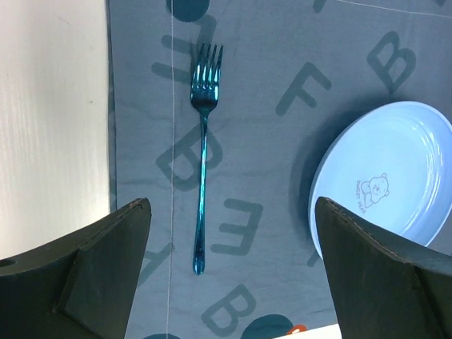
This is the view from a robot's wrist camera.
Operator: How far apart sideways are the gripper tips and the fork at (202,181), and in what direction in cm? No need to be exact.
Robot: Left by 3 cm.
